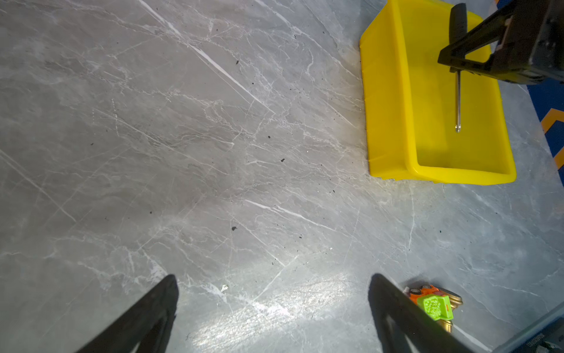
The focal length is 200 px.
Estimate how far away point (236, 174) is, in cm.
23.8
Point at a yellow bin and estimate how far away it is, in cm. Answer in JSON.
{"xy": [402, 104], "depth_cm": 23.9}
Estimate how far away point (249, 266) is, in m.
0.225
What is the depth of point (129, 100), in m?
0.222
